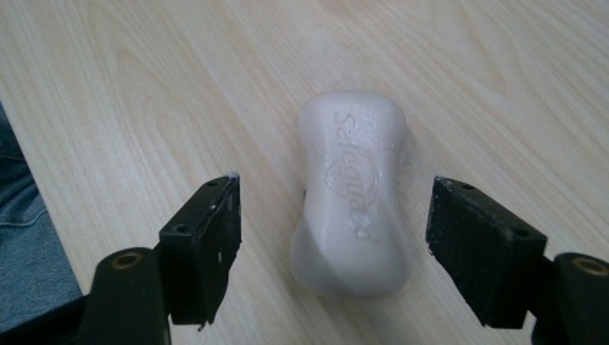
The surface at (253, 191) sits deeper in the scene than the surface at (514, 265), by 9.1 centimetres.
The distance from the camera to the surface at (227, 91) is 17.3 centimetres.
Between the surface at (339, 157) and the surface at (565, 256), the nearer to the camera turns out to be the surface at (565, 256).
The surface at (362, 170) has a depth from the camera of 12.8 centimetres.
